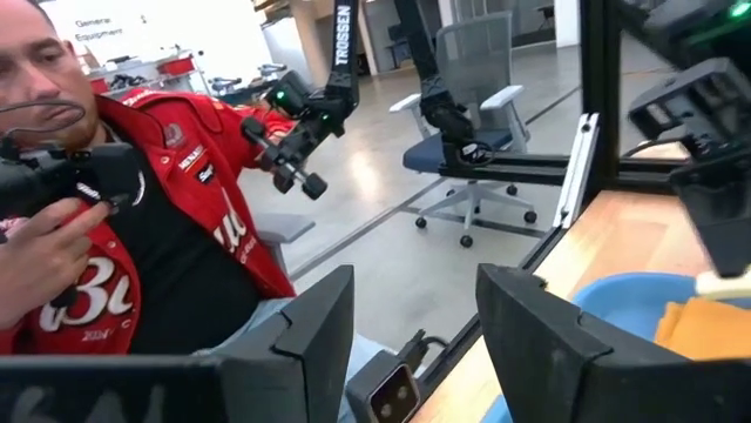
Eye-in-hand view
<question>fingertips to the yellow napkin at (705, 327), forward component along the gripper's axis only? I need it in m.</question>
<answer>Close to 0.13 metres.</answer>
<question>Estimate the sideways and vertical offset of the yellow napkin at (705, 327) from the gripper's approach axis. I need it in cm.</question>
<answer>Move the gripper 23 centimetres right and 12 centimetres down.</answer>
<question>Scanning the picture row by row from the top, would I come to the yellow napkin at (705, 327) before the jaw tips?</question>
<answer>No.</answer>
